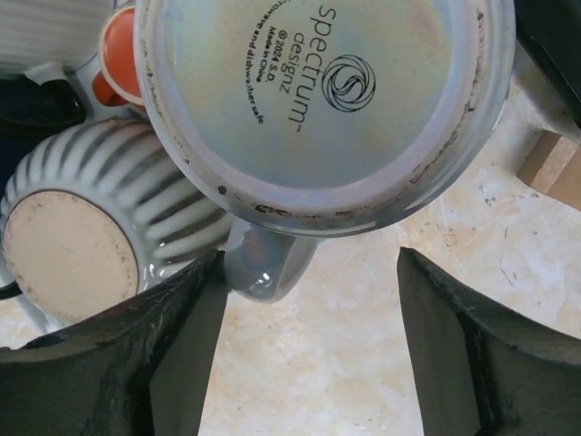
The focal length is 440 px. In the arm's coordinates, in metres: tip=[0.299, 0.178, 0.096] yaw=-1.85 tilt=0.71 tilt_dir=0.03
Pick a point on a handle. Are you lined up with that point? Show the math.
Handle: at (268, 255)
Spot straight below the gripper: (312, 257)
Error right in the image ≈ -0.008 m
Error up in the image ≈ 0.008 m
Image right, in the arm's axes = (cos(yaw), sin(yaw)) = (cos(-1.85), sin(-1.85)) = (-0.276, -0.961)
Image up, in the arm's axes = (-sin(yaw), cos(yaw)) = (0.961, -0.276)
Move = error right * image right + error up * image up = -0.008 * (-0.276, -0.961) + 0.008 * (0.961, -0.276) = (0.010, 0.005) m
Goal = tip + move = (0.299, 0.178) + (0.010, 0.005) = (0.309, 0.183) m
Distance to move = sqrt(0.010^2 + 0.005^2) = 0.011 m
Lined up (within 0.02 m)? 0.011 < 0.02, so yes
